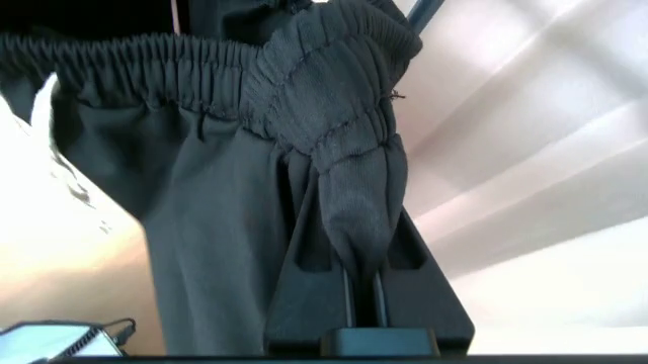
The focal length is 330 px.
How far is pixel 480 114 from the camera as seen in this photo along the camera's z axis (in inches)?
21.40

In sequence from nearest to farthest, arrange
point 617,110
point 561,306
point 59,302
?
1. point 617,110
2. point 561,306
3. point 59,302

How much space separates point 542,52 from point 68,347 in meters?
1.071

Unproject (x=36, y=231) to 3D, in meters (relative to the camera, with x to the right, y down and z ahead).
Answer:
(-0.888, 0.156, 0.994)

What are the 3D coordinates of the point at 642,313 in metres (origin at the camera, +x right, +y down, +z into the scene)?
(0.519, 0.216, 0.520)

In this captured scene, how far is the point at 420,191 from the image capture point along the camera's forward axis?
728 mm

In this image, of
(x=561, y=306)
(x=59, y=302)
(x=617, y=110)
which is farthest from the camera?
(x=59, y=302)

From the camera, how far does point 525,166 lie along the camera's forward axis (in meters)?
0.534

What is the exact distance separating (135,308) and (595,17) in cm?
126.8

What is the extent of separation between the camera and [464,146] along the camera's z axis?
59.0 cm

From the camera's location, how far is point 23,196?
1016 millimetres

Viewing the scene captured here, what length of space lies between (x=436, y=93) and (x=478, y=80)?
7.2 cm

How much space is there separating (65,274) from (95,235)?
139 mm

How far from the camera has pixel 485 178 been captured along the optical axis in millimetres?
593

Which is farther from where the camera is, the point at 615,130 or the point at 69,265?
the point at 69,265

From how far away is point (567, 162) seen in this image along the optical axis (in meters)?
0.492

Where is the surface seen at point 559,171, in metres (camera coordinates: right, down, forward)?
(0.373, -0.015, 0.505)

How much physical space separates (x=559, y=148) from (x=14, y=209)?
55.87 inches

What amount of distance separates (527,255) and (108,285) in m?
1.151

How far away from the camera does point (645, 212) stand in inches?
17.95

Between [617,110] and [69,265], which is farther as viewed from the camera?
[69,265]

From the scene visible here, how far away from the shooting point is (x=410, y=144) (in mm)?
677
